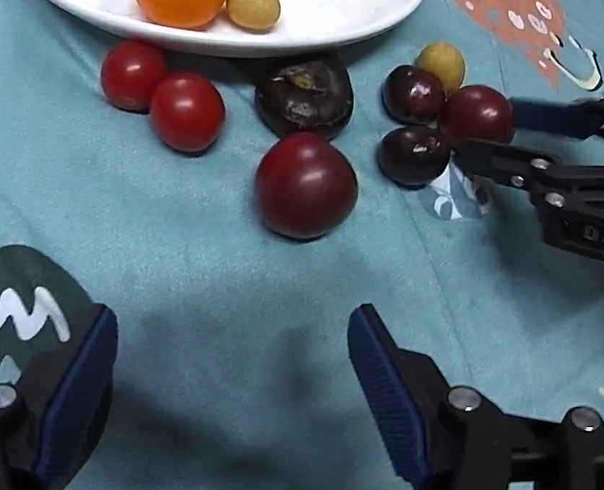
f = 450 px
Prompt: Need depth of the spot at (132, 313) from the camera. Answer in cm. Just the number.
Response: 15.1

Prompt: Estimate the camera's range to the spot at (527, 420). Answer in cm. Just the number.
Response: 8.1

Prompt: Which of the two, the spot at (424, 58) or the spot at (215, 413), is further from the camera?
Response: spot at (424, 58)

